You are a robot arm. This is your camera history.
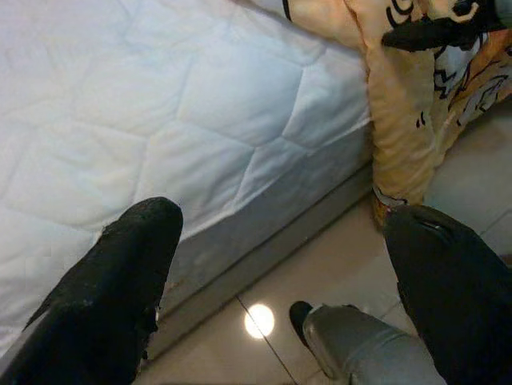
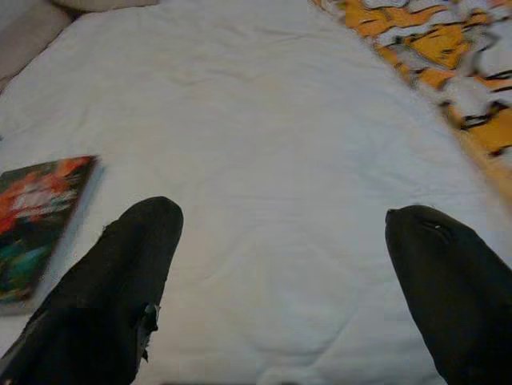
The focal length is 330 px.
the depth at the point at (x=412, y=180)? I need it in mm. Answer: 364
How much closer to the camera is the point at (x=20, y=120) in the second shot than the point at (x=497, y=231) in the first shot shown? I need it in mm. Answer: 269
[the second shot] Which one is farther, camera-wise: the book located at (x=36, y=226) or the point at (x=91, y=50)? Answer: point at (x=91, y=50)
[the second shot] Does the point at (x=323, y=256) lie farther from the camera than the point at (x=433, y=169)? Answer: nope
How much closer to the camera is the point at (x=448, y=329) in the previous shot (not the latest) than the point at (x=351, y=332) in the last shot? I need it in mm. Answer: 213
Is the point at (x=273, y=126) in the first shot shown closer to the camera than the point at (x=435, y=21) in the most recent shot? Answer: yep
